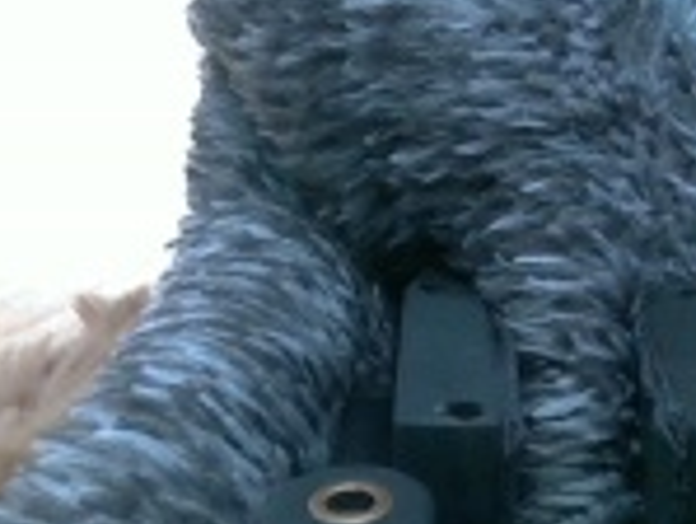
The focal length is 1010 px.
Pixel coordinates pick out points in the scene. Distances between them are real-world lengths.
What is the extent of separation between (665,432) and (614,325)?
1.8 centimetres

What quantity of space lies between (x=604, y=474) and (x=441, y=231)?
3.0cm

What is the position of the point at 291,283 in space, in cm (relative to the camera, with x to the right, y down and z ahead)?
(-0.5, 0.2, 10.4)

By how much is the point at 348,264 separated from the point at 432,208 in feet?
0.036

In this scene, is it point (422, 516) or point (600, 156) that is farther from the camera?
point (600, 156)

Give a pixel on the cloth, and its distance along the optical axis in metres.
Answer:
[548, 208], 0.102 metres

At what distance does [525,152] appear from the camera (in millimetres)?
102

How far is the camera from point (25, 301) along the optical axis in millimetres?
259

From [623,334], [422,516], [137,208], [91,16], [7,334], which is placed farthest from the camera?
[91,16]

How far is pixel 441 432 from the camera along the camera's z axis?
0.082 metres

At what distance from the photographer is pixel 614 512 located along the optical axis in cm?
9.1

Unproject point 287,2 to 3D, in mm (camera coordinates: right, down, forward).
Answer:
(-5, -25, 104)

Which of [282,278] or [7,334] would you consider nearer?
[282,278]

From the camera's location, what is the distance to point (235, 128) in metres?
0.109

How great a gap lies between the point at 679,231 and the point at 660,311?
0.033 feet

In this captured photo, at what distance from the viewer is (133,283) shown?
0.262 metres

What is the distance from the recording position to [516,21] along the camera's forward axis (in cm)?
10.2

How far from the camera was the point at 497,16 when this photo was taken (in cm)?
10.2
